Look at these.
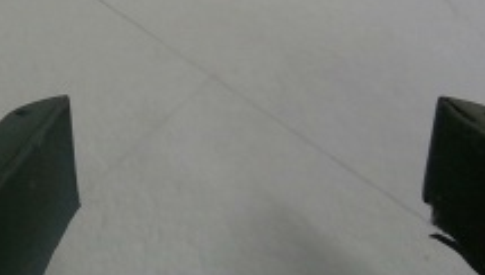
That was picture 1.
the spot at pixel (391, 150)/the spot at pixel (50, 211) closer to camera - The spot at pixel (50, 211).
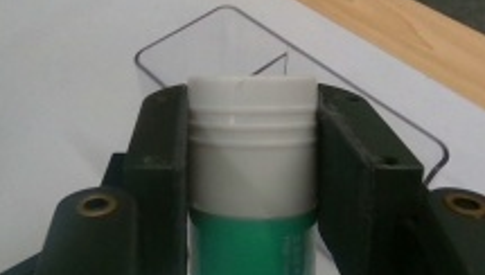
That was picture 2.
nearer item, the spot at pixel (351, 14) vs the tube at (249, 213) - The tube at (249, 213).
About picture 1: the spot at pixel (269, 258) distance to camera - 14.1 centimetres.
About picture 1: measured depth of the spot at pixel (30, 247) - 7.6 centimetres.
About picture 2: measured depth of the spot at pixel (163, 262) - 7.5 centimetres.
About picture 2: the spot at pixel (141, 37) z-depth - 38.3 centimetres.
